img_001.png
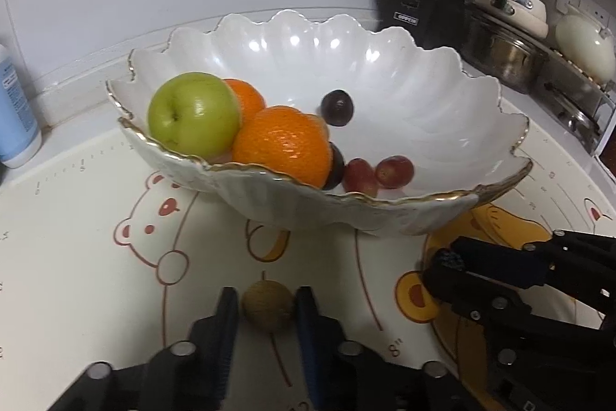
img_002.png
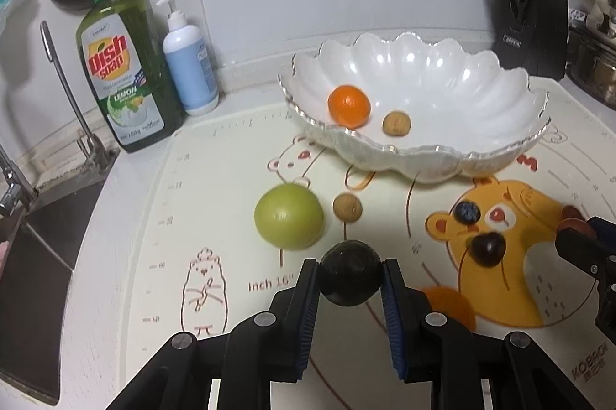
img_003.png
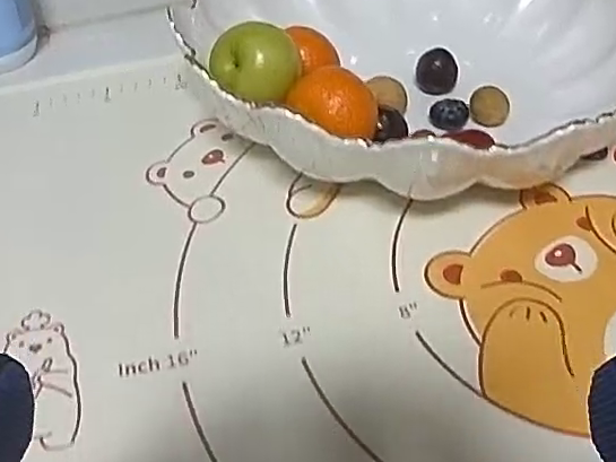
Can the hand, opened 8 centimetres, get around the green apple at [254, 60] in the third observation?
yes

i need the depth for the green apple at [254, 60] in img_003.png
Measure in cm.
Its depth is about 34.1 centimetres.

